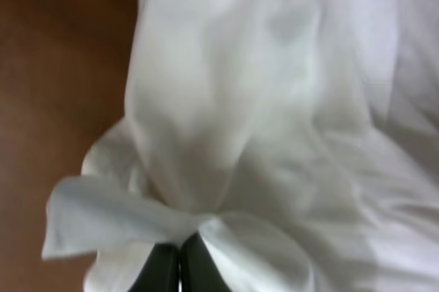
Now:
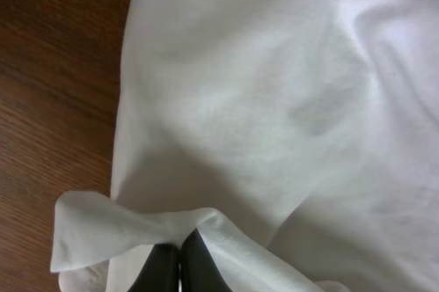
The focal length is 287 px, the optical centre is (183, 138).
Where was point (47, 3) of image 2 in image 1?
out of view
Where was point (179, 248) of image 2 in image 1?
on the gripper
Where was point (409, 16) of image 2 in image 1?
out of view
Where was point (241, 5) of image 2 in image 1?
out of view
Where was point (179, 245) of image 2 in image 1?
on the gripper
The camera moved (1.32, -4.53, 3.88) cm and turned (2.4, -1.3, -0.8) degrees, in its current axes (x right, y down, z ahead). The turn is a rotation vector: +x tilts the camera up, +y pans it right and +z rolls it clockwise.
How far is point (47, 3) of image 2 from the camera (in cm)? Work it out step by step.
In image 1: out of view, so can't triangulate
Depth ≈ 13.1 cm
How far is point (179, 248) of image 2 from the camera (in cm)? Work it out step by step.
In image 1: it moves with the camera, so can't triangulate
Depth ≈ 7.9 cm
